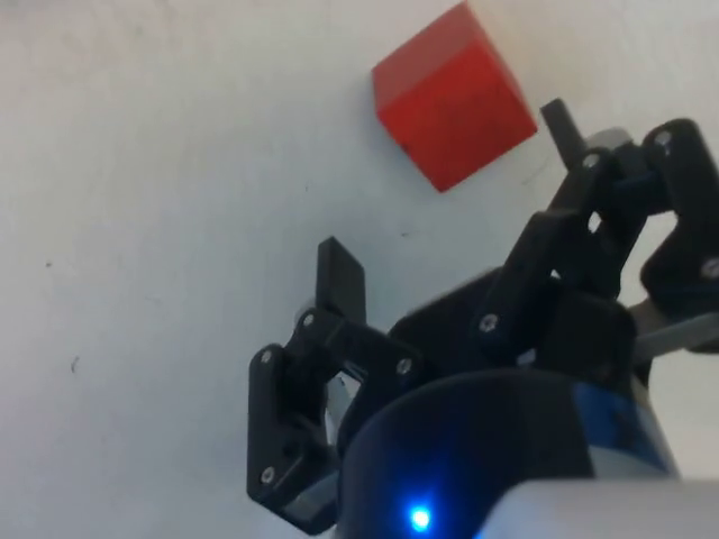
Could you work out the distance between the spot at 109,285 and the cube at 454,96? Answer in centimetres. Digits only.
23.0
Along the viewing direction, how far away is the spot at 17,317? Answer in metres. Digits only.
0.404
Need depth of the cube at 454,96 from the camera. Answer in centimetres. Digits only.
27.0
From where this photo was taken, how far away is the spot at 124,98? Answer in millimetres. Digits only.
321
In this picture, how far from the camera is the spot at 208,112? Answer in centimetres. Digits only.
32.6
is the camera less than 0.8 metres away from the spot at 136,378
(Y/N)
Y
